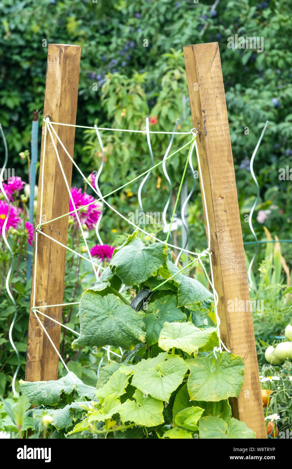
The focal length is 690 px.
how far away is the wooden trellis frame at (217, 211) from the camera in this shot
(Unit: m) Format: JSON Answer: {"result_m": 1.557}
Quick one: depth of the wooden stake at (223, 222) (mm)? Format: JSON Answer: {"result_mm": 1556}
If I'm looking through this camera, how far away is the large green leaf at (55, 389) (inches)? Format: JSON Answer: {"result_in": 62.4}
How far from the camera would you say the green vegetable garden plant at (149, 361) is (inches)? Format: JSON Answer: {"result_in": 57.6}
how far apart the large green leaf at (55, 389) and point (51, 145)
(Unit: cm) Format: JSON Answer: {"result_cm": 65.3}
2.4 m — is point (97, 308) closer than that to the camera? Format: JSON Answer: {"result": true}
